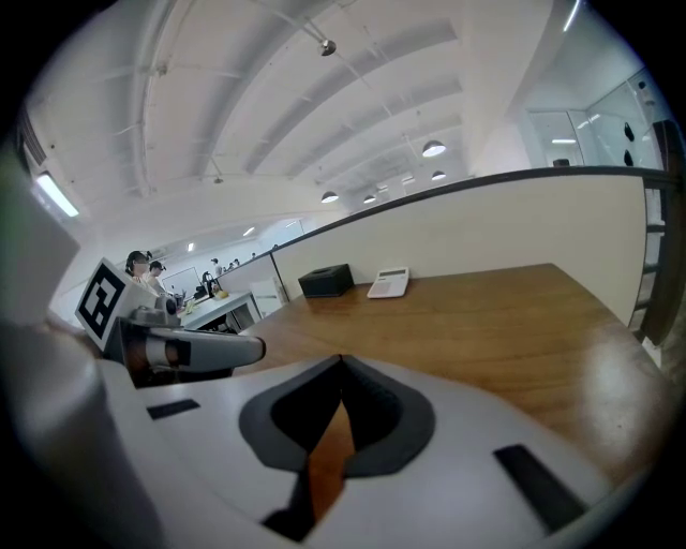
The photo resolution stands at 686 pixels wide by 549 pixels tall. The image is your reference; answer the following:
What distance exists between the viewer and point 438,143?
100.99 inches

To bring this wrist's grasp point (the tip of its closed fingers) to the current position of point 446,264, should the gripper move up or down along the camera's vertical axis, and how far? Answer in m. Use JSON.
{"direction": "up", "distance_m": 0.088}

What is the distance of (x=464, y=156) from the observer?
3.347m

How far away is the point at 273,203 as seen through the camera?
442.3cm

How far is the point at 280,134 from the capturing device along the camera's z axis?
9.269 ft

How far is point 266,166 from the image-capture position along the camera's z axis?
3.745 meters

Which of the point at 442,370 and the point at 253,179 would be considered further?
the point at 253,179

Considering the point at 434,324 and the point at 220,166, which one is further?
the point at 220,166

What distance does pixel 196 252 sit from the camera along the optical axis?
4.229 meters

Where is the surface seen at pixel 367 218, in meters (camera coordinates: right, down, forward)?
(0.082, -0.207, 0.568)

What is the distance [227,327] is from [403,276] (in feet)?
10.027

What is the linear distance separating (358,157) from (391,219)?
492.1 cm

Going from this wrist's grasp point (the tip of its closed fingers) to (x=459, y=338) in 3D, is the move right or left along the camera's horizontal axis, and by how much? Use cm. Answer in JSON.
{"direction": "right", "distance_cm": 20.4}

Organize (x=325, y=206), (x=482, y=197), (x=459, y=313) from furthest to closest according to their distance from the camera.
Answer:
(x=325, y=206) → (x=482, y=197) → (x=459, y=313)

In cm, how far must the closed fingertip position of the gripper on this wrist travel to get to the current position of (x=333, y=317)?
36.4

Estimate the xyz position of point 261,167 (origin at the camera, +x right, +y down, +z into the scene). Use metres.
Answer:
(-2.311, -2.965, 3.703)

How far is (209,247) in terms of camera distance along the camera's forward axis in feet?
14.788

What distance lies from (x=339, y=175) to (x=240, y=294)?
5099mm

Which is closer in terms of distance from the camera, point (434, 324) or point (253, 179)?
point (434, 324)

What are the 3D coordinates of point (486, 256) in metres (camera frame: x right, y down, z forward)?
(0.427, -0.055, 0.396)

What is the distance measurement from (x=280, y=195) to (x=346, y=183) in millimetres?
2413

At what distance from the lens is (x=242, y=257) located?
5.194 meters

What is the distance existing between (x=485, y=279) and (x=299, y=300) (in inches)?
27.50

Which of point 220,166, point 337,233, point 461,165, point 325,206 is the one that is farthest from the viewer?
point 325,206

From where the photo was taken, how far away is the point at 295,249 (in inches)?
32.87

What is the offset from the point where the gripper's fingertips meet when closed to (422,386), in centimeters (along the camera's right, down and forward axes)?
(4.4, -0.1, -4.4)

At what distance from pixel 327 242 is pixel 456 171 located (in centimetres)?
539.3
